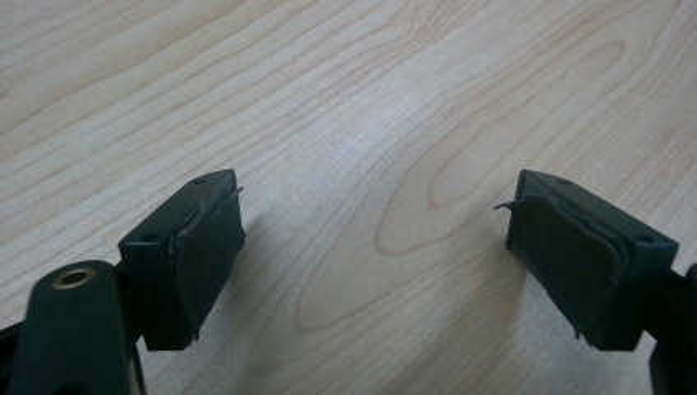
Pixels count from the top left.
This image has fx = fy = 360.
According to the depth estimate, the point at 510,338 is 9 centimetres from the camera.
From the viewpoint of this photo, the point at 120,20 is 14 centimetres away.
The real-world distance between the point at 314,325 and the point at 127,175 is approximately 8 centimetres.
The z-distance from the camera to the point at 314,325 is 9 centimetres.
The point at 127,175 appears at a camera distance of 11 centimetres.
